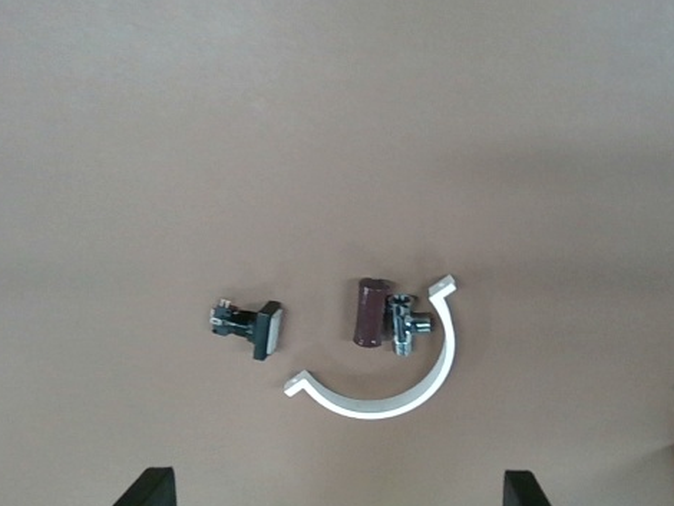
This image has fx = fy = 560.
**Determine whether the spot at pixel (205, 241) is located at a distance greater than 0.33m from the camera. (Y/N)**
Y.

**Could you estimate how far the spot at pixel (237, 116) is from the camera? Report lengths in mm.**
Approx. 493mm.

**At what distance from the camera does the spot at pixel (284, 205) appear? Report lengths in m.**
Approx. 0.514m.

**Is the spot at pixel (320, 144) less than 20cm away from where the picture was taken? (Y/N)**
N.

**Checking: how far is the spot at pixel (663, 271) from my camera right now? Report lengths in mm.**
Approx. 512mm.

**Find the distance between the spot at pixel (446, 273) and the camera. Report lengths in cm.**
Approx. 52.4cm.

